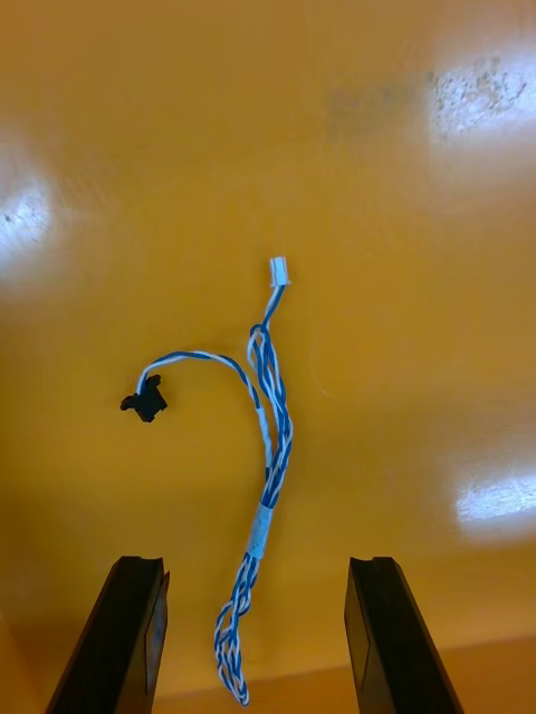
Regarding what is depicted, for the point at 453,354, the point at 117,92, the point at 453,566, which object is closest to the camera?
the point at 117,92

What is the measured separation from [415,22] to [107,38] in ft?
0.262

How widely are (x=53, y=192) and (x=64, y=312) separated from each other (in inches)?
1.36

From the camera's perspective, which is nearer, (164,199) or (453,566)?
(164,199)

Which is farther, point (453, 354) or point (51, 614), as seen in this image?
point (51, 614)

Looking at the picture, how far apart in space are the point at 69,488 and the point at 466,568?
0.488ft

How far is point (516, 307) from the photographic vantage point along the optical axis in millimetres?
135

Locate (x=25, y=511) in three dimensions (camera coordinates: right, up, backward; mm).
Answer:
(-83, -55, -155)

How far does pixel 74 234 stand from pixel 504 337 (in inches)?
5.29

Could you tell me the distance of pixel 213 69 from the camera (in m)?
0.115

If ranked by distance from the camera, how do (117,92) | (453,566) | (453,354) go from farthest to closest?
(453,566)
(453,354)
(117,92)

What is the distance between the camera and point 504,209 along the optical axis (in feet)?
0.415

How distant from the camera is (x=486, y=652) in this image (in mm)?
176

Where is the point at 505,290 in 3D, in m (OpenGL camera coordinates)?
(0.075, 0.020, -0.133)

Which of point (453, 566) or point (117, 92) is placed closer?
point (117, 92)

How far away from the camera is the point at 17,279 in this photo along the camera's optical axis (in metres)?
0.131

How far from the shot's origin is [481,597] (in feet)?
0.556

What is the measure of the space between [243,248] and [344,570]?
0.403ft

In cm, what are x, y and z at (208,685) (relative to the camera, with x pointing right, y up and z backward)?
(-2.1, -13.7, -18.1)

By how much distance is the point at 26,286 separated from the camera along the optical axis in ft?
0.430

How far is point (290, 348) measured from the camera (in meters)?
0.138

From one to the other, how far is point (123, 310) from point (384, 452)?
0.097 metres

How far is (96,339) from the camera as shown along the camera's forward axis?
13.6cm
